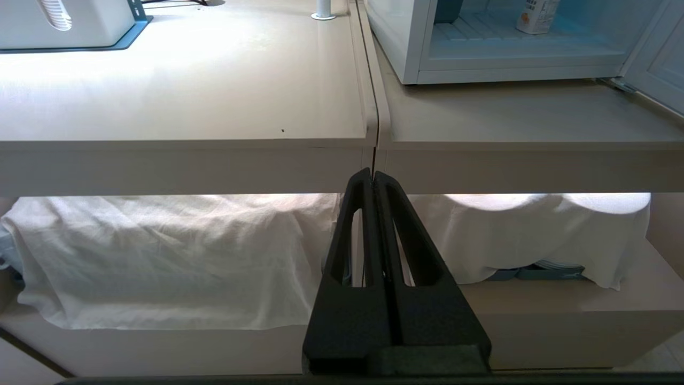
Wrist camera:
Pixel 467,33 vs pixel 193,251: is the first one nearer the camera? Yes or no?

Yes

Estimate, in the real 3D scene, the distance from pixel 593,207 to pixel 467,33. Use millimetres.

Best guess: 445 mm.

Determine the distance from pixel 347,38 to pixel 141,94. Use millimetres.

Around 391 mm, point to point.

Depth of pixel 347,38 from the viewer (millimetres)?

It's about 688 mm away.

How far do you reckon pixel 266,325 is from pixel 193,251 (millimetres)?

I get 234 mm.

Where along the depth axis is pixel 266,325, counting from the camera (millimetres)?

788 mm or so.

